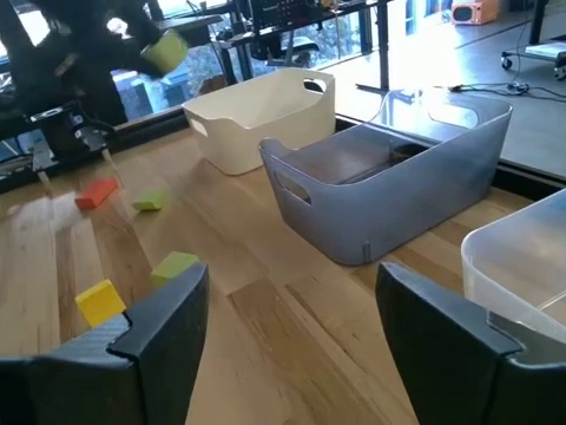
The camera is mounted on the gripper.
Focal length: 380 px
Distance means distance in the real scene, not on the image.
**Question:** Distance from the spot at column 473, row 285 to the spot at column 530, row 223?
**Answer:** 5.8 cm

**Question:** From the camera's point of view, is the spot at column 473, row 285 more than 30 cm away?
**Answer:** no

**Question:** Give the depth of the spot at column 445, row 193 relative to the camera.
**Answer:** 33.1 cm

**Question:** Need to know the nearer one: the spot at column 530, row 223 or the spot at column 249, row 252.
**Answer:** the spot at column 530, row 223

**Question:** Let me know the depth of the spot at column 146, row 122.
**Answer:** 74.1 cm

